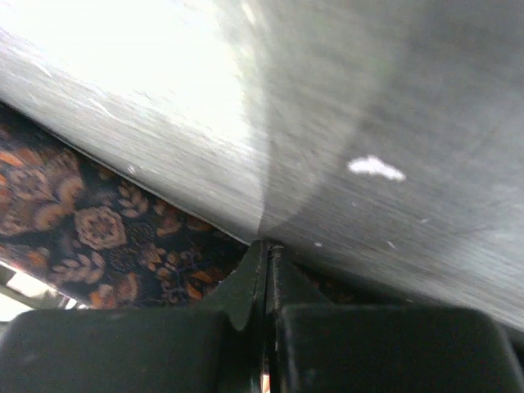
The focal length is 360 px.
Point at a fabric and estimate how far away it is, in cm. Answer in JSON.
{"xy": [39, 208], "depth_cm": 13.1}
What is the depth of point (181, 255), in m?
0.150
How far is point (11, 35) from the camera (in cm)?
7.6
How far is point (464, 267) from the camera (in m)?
0.089
